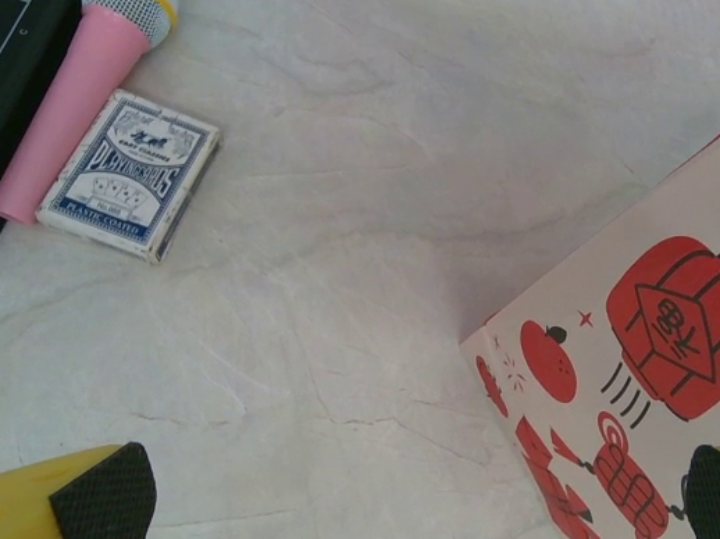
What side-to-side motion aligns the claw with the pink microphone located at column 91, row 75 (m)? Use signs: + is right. -0.187
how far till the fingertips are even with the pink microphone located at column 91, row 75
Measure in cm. 26.1
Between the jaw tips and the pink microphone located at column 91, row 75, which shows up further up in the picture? the pink microphone located at column 91, row 75
